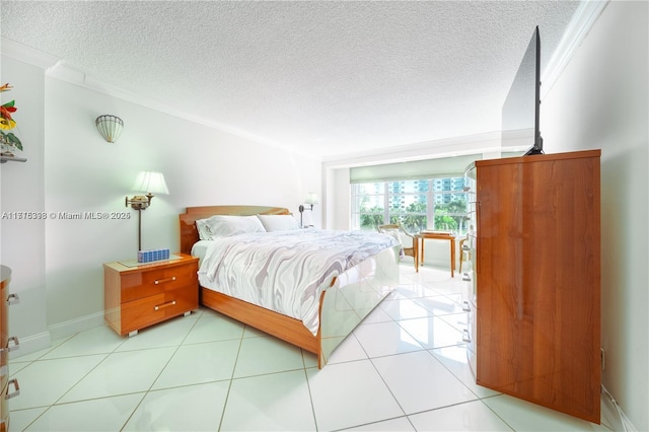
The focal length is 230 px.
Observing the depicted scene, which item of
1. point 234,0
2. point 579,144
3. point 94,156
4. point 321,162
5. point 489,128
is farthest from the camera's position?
point 321,162

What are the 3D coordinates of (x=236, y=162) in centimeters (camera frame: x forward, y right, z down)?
(363, -136, -83)

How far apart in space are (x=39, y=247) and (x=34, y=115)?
1053 mm

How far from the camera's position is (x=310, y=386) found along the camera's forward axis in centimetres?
145

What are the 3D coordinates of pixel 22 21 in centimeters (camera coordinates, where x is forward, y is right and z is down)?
(155, -200, -129)

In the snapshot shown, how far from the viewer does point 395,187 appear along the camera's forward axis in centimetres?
540

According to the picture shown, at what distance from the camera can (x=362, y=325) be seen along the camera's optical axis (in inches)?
88.7

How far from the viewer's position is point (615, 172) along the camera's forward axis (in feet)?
4.19

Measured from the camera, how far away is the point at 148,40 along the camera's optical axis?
1.72m

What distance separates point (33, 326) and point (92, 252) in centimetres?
65

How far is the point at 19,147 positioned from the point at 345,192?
5.00 m

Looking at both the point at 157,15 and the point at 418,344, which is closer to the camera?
the point at 157,15

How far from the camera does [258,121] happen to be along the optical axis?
10.7 feet

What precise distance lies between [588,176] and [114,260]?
3654 mm

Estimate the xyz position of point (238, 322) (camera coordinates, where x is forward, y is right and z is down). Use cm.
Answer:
(229, -84, 105)

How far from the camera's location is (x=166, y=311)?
2207mm

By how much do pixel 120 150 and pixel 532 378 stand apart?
3.74 metres

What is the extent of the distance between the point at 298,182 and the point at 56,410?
13.8 feet

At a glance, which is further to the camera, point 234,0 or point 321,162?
point 321,162

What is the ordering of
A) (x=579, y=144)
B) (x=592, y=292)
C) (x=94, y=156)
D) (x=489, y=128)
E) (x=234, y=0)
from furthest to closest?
(x=489, y=128) → (x=94, y=156) → (x=579, y=144) → (x=234, y=0) → (x=592, y=292)

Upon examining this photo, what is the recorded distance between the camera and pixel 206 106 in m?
2.80

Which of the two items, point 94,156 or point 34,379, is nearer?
point 34,379

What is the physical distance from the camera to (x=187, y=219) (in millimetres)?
2904
